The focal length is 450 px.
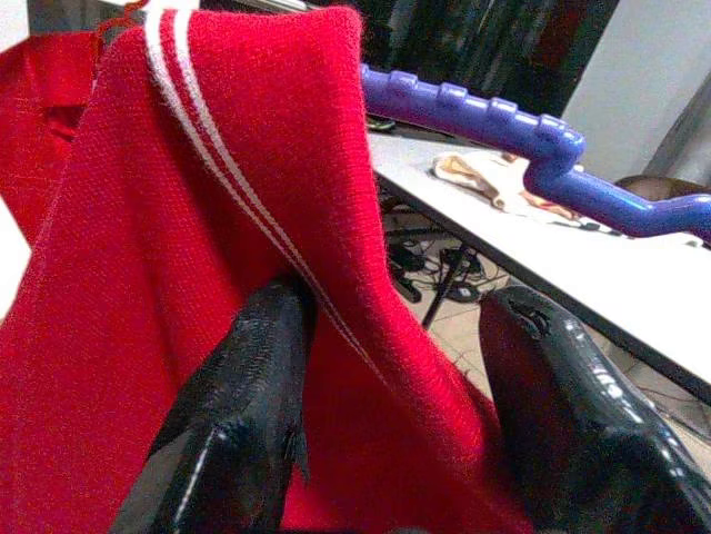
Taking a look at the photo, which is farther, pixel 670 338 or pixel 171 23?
pixel 670 338

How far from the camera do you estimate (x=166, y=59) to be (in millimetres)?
77

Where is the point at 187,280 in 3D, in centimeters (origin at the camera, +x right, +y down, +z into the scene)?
(-3.7, 0.3, 9.6)

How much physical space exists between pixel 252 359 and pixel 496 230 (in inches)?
25.31

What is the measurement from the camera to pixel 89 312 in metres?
0.098

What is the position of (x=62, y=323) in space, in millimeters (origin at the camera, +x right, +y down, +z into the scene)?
(-64, 12, 97)

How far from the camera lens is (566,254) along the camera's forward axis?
677mm

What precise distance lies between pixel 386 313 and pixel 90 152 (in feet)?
0.217

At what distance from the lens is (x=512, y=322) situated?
77mm

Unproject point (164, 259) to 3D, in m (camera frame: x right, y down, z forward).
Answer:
(-0.041, -0.002, 0.095)

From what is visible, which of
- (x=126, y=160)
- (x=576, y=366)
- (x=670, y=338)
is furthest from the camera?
(x=670, y=338)

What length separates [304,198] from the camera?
78 mm

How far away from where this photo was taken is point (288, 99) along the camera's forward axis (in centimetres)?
7.3

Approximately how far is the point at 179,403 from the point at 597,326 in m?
0.552

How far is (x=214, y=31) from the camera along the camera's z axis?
0.253 feet

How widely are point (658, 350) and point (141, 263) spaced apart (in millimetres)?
539

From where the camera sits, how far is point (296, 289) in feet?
0.282

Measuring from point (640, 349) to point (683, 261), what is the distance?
50.9cm

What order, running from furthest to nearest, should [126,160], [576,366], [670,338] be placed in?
[670,338] > [126,160] > [576,366]

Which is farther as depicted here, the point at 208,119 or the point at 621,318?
the point at 621,318

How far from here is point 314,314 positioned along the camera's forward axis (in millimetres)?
92

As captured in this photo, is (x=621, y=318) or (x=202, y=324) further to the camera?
(x=621, y=318)

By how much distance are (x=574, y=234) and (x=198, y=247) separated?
32.10 inches
